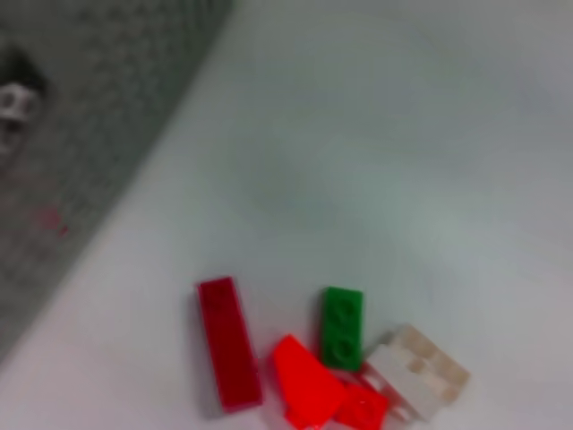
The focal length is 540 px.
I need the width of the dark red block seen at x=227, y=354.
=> To grasp the dark red block seen at x=227, y=354, the gripper must open about 1.5 cm.
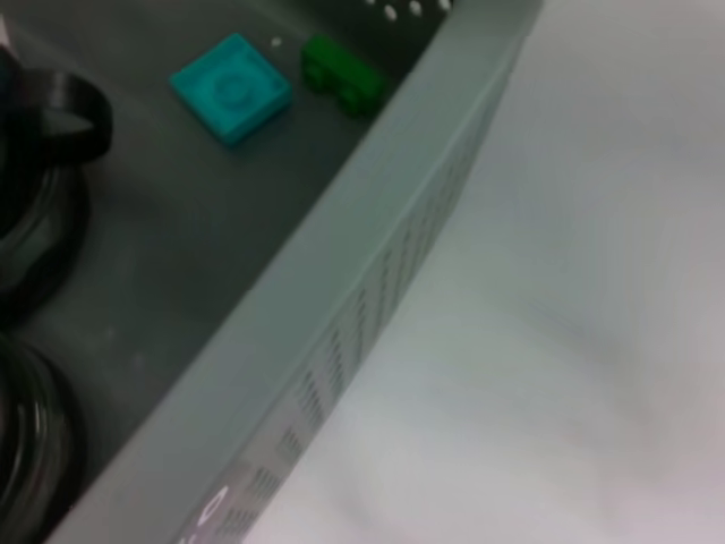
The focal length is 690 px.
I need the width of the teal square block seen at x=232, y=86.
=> To grasp the teal square block seen at x=232, y=86, the gripper must open about 3.4 cm.
